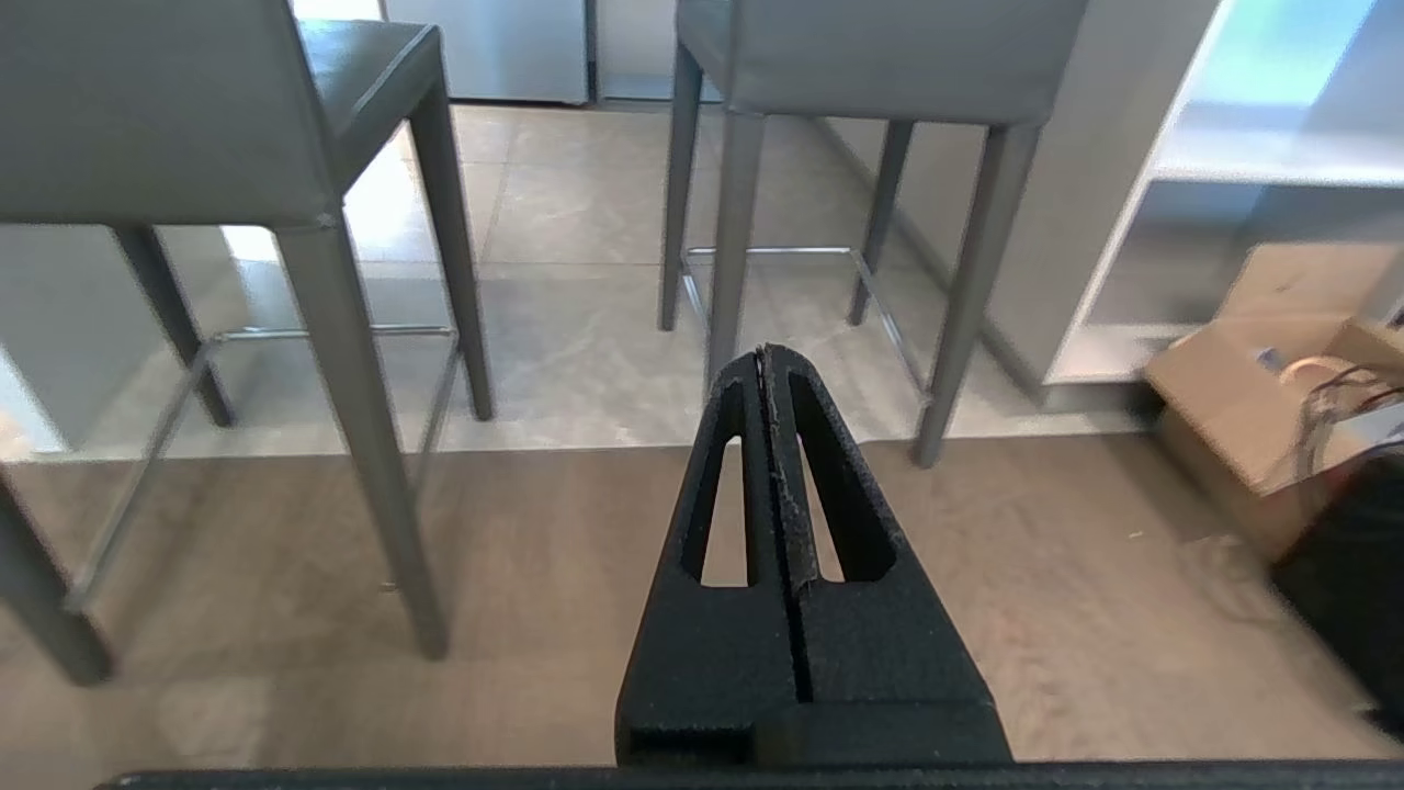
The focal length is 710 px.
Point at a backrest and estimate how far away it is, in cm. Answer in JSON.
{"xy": [958, 61], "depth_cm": 76.2}
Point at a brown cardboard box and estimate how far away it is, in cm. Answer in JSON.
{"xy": [1299, 300], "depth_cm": 112.9}
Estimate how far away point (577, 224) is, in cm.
174.0
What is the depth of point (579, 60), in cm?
235.7
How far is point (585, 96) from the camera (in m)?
2.425
